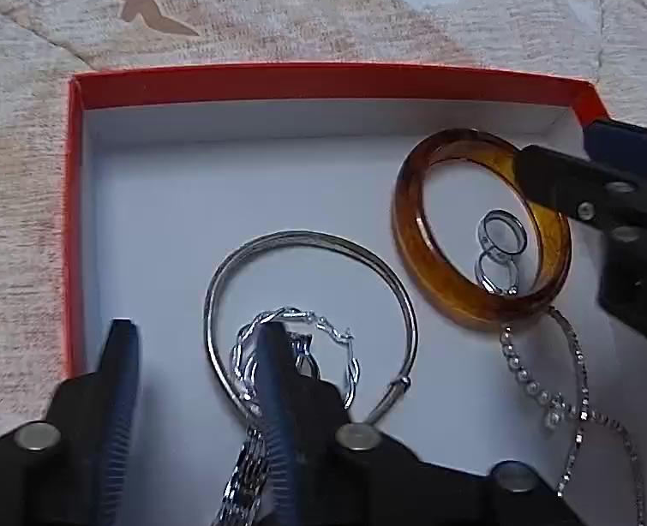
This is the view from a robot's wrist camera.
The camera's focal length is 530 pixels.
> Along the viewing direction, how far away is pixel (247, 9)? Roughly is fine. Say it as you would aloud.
Twenty centimetres.
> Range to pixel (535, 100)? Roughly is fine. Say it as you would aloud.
Twenty centimetres.
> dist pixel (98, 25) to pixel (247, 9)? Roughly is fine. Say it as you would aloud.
Six centimetres.
